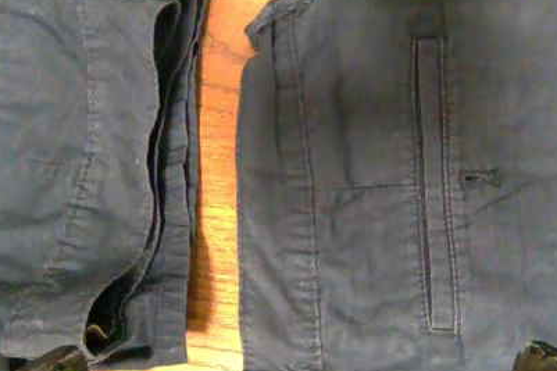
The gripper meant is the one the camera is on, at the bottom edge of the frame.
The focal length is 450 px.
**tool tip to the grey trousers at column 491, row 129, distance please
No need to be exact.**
18 centimetres

